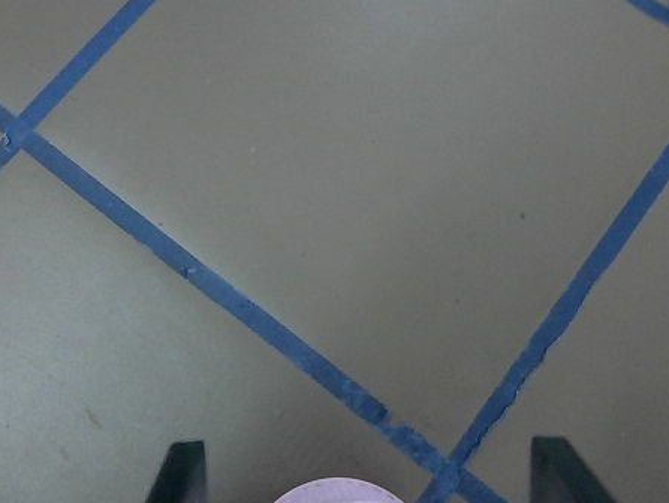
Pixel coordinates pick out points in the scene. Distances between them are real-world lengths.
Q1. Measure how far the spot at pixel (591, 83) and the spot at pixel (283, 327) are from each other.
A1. Around 18.7 centimeters, point to point.

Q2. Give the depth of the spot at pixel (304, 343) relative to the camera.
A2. I'd estimate 30.1 centimeters.

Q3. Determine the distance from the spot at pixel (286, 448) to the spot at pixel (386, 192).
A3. That's roughly 12.0 centimeters.

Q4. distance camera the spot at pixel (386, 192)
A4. Approximately 31.6 centimeters.

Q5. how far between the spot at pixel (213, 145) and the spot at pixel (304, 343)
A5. Roughly 9.9 centimeters in a straight line.

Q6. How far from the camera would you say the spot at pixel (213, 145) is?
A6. The depth is 31.7 centimeters.

